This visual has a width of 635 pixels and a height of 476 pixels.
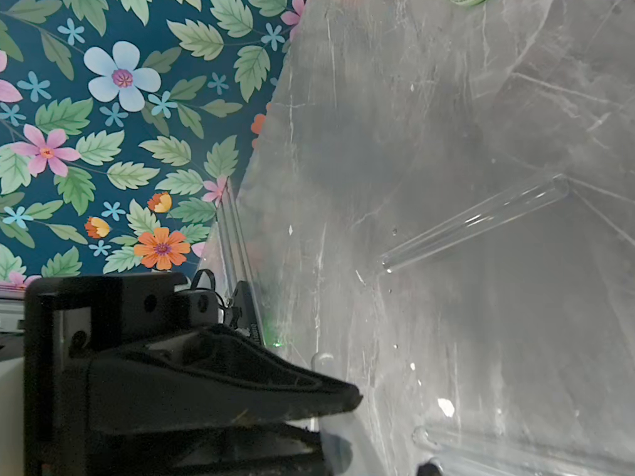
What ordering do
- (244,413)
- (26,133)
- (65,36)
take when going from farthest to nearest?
(26,133)
(65,36)
(244,413)

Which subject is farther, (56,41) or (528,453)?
(56,41)

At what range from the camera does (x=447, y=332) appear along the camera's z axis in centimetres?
24.3

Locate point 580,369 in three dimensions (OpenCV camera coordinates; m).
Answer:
(0.115, 0.054, 0.172)

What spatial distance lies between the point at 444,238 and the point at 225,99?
49.0 centimetres

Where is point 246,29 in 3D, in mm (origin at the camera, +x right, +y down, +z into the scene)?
(-93, -268, 603)

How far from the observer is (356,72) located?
39.3cm

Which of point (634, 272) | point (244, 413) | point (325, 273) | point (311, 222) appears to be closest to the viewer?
point (244, 413)

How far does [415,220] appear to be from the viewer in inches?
11.19

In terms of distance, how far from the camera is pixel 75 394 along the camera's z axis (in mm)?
140

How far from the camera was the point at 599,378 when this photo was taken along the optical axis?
16.4cm

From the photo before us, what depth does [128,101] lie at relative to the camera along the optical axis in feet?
2.08

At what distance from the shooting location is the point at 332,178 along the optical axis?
399 mm

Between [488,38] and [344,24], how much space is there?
0.701 feet

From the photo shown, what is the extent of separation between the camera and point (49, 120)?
63.2 centimetres

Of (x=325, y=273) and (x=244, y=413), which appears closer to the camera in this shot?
(x=244, y=413)

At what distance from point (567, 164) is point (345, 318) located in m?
0.20

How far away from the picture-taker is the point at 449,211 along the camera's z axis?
258 mm

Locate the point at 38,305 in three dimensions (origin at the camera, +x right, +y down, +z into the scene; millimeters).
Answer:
(-88, 20, 145)

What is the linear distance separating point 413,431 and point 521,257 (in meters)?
0.12

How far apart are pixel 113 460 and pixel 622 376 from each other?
191mm

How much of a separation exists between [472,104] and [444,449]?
19.3 cm

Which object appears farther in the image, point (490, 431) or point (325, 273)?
point (325, 273)
